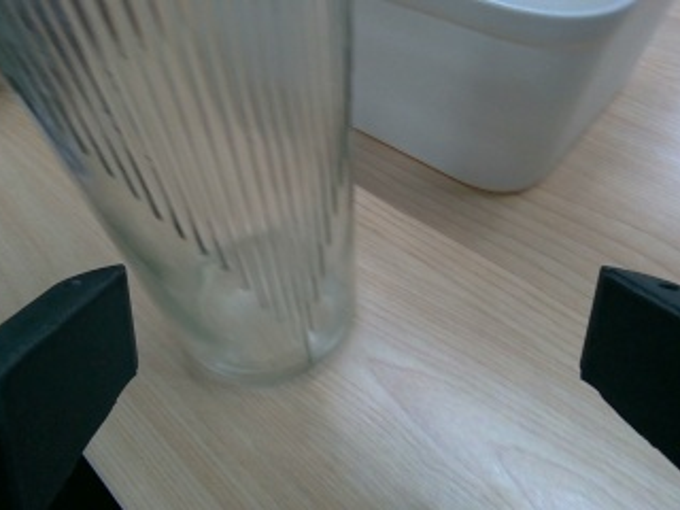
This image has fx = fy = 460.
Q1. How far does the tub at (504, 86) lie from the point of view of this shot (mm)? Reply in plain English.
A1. From the viewpoint of this photo, the tub at (504, 86) is 190 mm away.

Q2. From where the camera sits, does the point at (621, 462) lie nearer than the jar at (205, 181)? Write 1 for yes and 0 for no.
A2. 0

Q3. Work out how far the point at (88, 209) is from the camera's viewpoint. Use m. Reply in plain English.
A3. Looking through the camera, the point at (88, 209) is about 0.248 m away.

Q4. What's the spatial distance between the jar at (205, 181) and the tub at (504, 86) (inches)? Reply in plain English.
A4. The vector from the jar at (205, 181) to the tub at (504, 86) has a length of 5.4 in.

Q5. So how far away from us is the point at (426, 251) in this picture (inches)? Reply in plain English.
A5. The distance between the lens and the point at (426, 251) is 8.7 in.

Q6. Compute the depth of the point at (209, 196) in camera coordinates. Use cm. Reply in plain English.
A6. Measured from the camera, the point at (209, 196) is 11.2 cm away.

